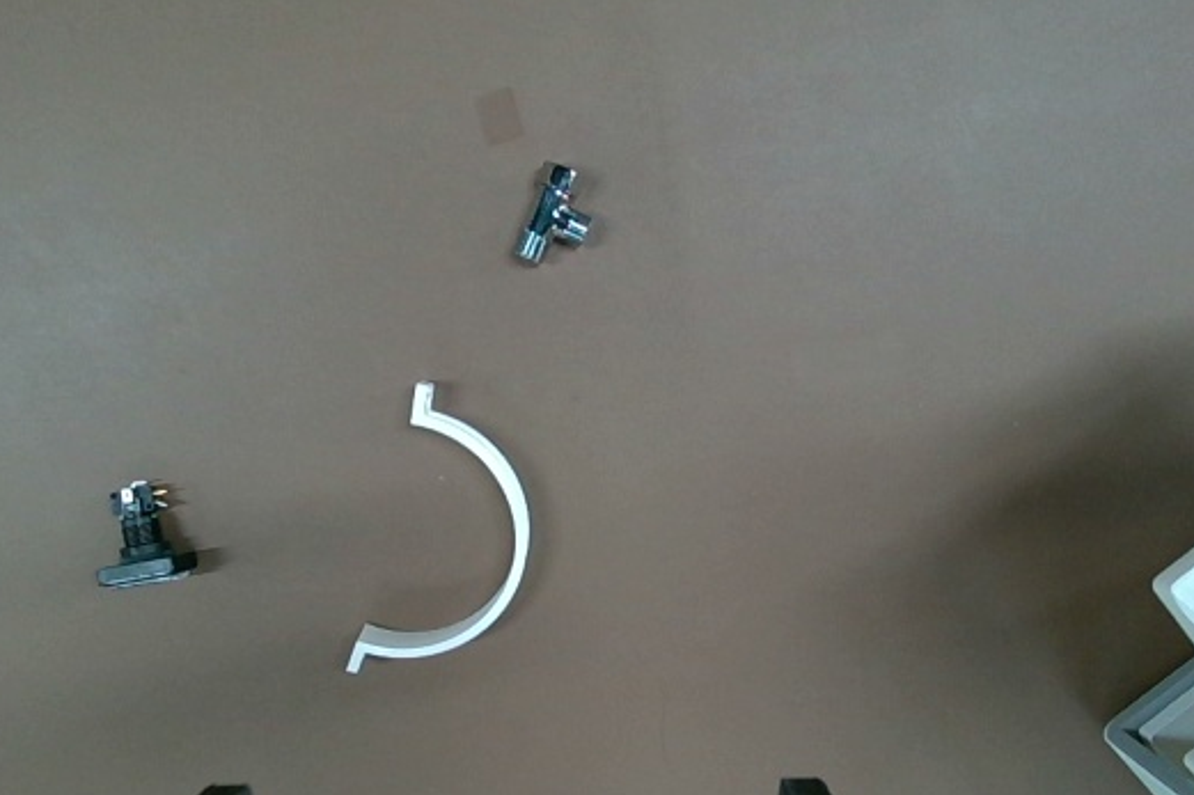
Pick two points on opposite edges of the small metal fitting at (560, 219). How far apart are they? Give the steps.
True size ≈ 3.6 cm
Edge pixels: (534, 211), (590, 228)
Apparent size = sqrt((590 - 534)^2 + (228 - 211)^2) = 59 px
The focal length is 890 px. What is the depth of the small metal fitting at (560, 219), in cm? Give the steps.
Distance from the camera = focal length * true size / apparent size = 890 * 3.6 / 59 = 54.3 cm
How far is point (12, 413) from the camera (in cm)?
56.3
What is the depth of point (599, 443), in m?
0.57
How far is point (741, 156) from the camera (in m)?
0.54
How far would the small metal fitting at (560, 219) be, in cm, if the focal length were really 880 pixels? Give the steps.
Distance from the camera = focal length * true size / apparent size = 880 * 3.6 / 59 = 53.7 cm
